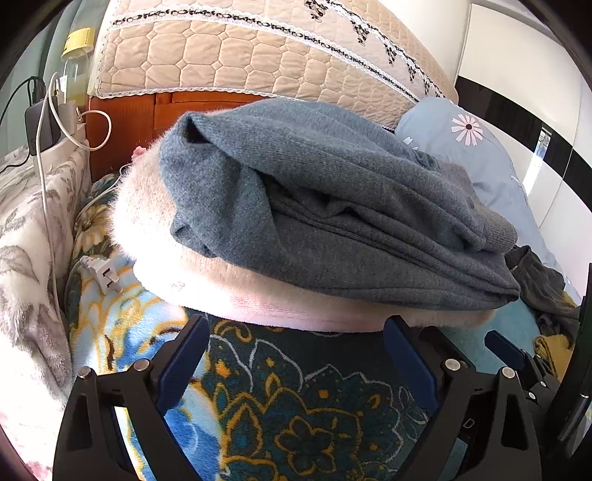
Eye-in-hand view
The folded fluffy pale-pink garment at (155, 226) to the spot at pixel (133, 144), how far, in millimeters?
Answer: About 355 mm.
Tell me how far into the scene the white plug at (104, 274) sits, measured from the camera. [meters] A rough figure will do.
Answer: About 0.13 m.
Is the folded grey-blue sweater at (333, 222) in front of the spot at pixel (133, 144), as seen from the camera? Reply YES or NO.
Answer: YES.
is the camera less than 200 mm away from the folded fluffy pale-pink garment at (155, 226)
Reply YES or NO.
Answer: YES.
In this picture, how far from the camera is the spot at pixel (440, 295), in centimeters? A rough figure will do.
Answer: About 11 cm.
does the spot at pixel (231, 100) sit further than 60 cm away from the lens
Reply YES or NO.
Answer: NO.
